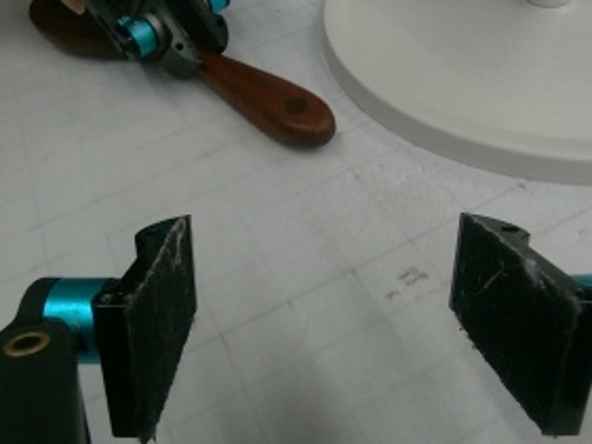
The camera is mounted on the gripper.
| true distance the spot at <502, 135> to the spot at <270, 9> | 154 mm. |
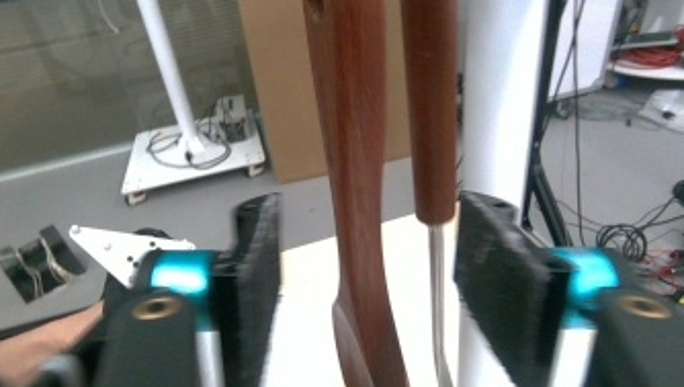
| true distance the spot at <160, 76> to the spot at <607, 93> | 2429 mm. |
